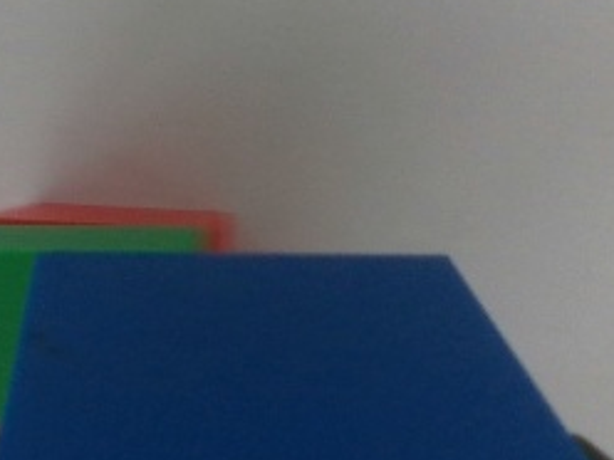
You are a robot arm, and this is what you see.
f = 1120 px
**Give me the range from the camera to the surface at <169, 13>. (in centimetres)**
27.2 cm

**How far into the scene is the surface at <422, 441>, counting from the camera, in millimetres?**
104 mm

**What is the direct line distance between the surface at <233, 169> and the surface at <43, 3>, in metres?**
0.062 m

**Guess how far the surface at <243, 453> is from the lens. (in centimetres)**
9.6 cm

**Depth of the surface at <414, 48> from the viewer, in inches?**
10.8 in

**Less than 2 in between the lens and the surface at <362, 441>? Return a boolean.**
false

